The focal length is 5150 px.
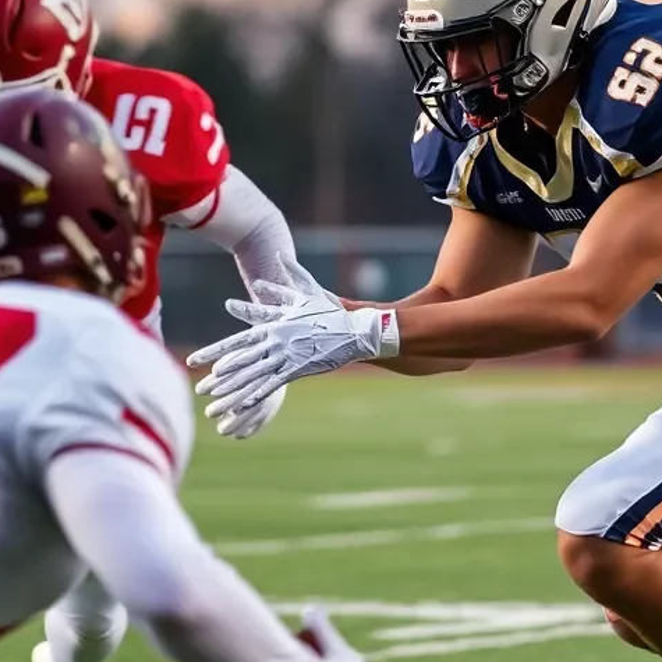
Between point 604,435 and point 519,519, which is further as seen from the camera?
point 604,435

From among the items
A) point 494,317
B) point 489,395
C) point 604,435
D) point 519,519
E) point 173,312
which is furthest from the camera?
point 173,312

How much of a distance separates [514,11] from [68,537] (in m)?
4.34

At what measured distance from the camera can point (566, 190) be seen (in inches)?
405

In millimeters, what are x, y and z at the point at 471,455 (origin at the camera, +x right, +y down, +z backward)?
(852, 751, -31231)

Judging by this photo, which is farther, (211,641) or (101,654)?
(101,654)

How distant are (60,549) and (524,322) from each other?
11.9ft

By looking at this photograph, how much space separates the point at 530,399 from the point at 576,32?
32.7m

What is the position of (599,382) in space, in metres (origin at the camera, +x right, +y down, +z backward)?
(2.53, 0.49, -48.60)

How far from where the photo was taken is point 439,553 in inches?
834

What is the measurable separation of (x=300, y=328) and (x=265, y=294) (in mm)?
864

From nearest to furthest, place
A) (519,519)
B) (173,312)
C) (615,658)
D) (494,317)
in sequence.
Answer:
1. (494,317)
2. (615,658)
3. (519,519)
4. (173,312)

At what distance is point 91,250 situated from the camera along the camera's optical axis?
20.6ft

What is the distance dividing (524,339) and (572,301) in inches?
6.0

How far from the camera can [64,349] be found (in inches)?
232

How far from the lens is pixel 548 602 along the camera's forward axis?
724 inches

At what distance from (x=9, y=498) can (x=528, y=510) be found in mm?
18572

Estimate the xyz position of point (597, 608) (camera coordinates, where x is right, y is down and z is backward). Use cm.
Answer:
(94, 97, -1814)

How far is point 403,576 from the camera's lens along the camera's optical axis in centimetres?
1979

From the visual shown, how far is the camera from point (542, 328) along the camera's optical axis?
31.7ft

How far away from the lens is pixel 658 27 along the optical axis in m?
9.99

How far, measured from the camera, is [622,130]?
968 cm

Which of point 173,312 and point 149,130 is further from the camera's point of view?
point 173,312
